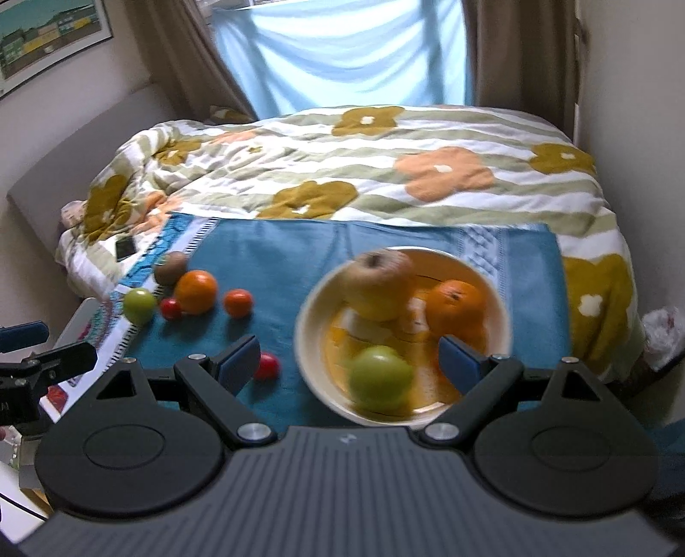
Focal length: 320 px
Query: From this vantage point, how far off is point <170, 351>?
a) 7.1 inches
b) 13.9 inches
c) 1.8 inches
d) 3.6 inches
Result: b
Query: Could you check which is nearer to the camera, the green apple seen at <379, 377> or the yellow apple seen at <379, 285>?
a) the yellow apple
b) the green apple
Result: b
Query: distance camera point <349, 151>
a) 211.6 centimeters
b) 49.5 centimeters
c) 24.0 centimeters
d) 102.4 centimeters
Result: d
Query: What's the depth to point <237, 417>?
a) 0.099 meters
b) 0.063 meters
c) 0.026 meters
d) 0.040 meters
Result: b
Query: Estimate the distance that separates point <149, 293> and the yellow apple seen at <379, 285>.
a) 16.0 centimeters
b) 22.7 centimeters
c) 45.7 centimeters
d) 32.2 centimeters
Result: d
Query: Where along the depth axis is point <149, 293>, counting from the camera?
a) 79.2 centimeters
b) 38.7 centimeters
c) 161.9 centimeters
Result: b
